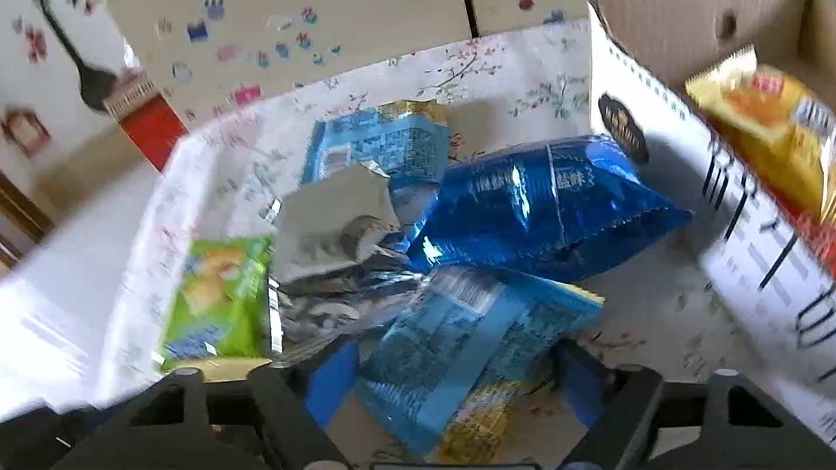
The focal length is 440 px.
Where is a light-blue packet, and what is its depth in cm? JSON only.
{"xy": [469, 348], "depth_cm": 15.0}
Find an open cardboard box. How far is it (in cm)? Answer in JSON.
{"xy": [761, 3], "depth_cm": 18.1}
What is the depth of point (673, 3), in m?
0.17
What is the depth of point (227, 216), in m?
0.25
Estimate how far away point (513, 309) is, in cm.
15.1
